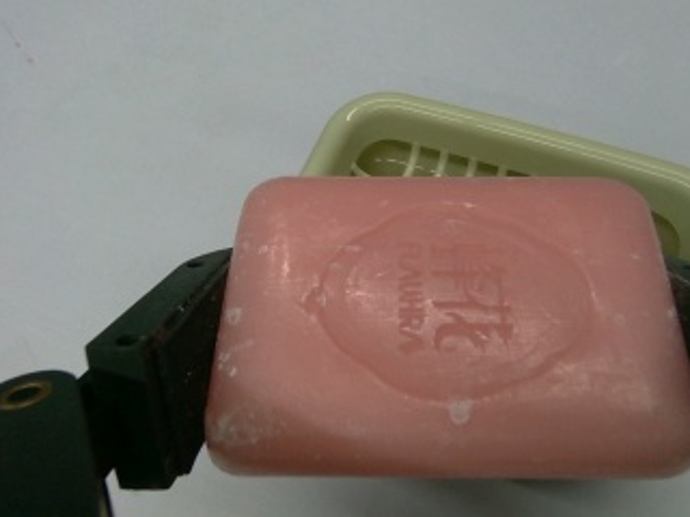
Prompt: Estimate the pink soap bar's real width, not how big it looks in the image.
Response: 4.7 cm or so.

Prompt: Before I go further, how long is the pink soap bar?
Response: I'd put the pink soap bar at 7.2 cm.

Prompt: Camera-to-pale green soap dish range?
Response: Depth: 15.4 cm.

